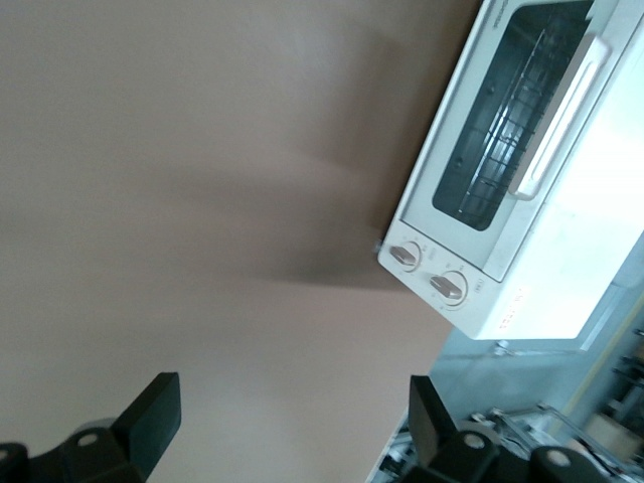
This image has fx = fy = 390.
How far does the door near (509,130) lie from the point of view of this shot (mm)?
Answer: 499
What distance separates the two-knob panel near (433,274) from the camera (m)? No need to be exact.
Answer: 0.43
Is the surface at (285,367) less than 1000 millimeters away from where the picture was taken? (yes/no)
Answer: Yes.
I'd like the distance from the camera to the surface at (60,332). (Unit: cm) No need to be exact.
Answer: 39
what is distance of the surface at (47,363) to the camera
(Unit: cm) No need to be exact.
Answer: 40
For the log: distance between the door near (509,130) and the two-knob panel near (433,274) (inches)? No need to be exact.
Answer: 9
